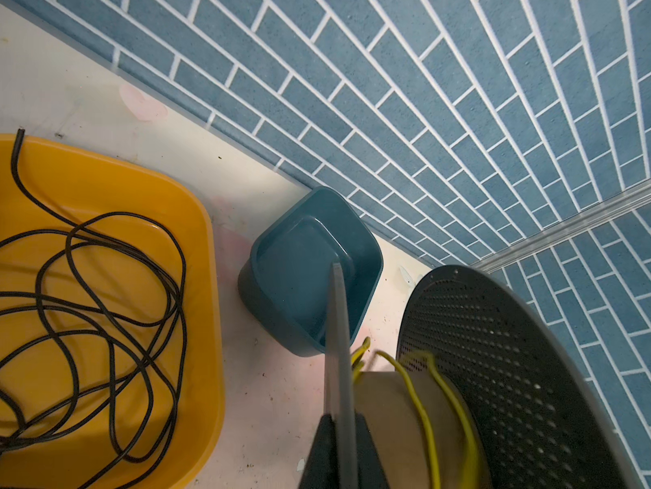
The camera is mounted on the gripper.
Input: Compute the norm of the vector from the spot at 166,151 to the spot at 503,354. (in meters) Just the number.
Output: 0.410
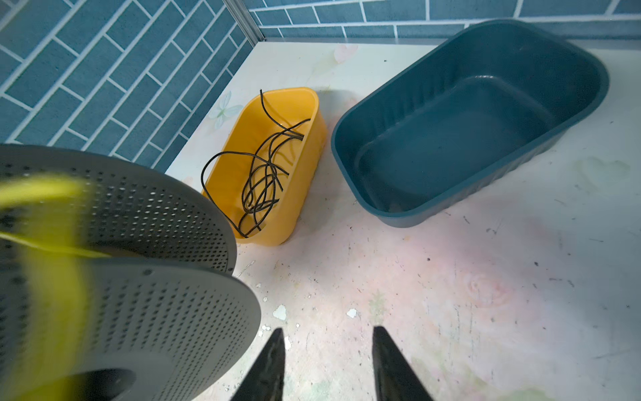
Input: Compute the norm of the vector from the spot at 406,220 to the spot at 266,308. (in meters) Just the number.
Output: 0.220
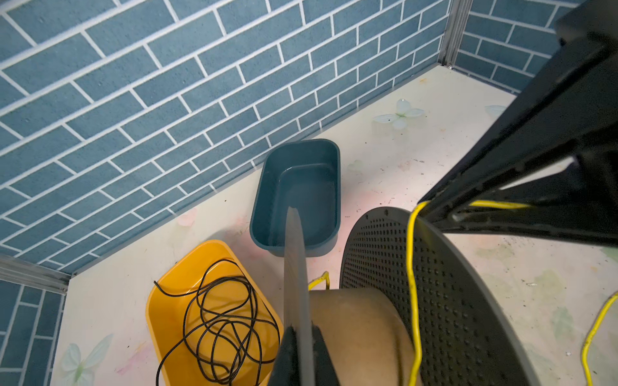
Input: Compute the norm of the vector from the spot at 114,73 to the spot at 106,78. (in meters) Just the number.
Output: 0.015
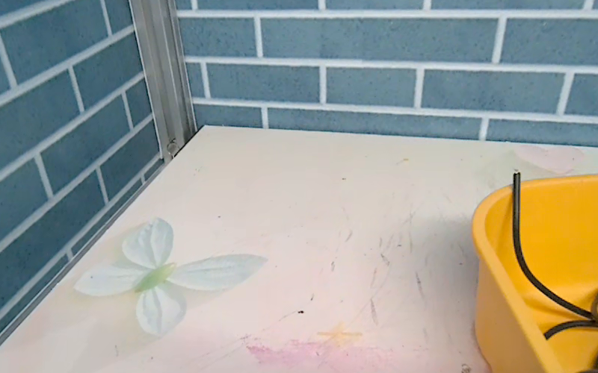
Input: Compute the norm of the vector from the spot at 125,302 to the spot at 187,343. (in meters) Just the number.
Output: 0.056
